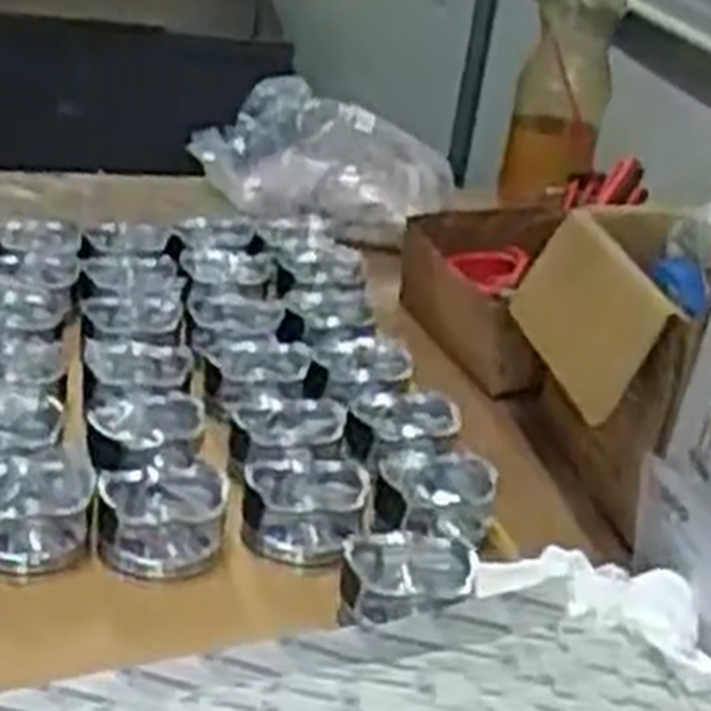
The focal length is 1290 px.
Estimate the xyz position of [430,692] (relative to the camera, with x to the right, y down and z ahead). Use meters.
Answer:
(0.043, 0.194, 0.744)

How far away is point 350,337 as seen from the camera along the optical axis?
3.531ft

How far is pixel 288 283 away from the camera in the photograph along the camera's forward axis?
116.3 cm

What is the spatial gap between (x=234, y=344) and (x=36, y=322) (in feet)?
0.53

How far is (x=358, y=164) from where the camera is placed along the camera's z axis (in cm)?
138.7

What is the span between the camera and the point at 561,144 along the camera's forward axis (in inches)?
58.81

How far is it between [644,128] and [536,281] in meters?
0.36

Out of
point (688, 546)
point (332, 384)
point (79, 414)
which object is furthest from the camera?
point (332, 384)

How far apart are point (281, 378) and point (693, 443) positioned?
0.34 metres

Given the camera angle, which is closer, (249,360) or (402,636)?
(402,636)

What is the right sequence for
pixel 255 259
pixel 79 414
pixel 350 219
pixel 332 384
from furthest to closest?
pixel 350 219 → pixel 255 259 → pixel 332 384 → pixel 79 414

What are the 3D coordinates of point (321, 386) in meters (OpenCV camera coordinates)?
(-0.027, 0.024, 1.001)

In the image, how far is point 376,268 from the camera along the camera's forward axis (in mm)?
1415

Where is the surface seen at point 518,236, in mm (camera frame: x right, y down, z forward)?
(154, -112, 1214)

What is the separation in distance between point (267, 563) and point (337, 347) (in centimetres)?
26.5

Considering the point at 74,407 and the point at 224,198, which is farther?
the point at 224,198

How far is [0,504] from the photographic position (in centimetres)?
81.3

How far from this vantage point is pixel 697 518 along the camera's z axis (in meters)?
0.83

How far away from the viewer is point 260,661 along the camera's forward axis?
2.476 feet

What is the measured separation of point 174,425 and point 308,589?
169 mm

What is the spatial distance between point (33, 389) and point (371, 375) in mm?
267

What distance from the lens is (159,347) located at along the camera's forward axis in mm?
1039

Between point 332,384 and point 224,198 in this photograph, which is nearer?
point 332,384
